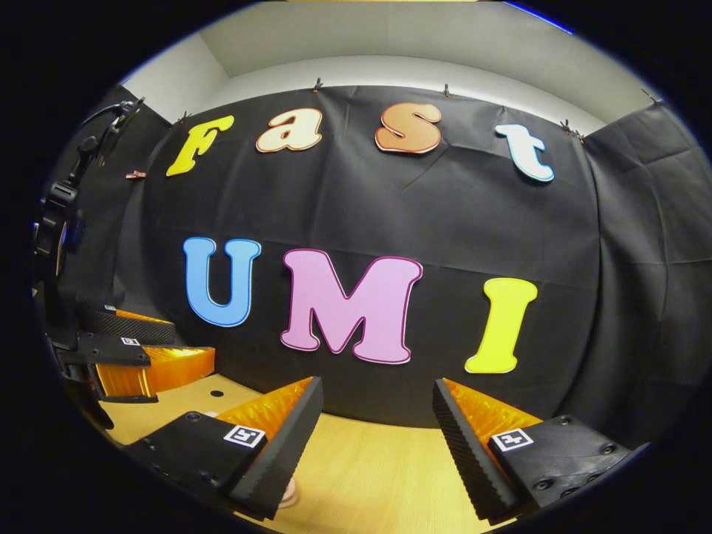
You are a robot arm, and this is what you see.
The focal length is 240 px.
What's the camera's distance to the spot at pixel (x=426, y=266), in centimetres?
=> The estimated depth of the spot at pixel (x=426, y=266) from the camera is 55 cm.
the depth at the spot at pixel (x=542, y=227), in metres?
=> The estimated depth of the spot at pixel (x=542, y=227) from the camera is 0.50 m.
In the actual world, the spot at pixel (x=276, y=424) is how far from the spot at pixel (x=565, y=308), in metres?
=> Going straight from the spot at pixel (x=276, y=424) to the spot at pixel (x=565, y=308) covers 0.75 m.
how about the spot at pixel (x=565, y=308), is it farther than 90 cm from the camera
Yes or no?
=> No
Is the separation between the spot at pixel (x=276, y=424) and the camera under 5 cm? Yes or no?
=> No
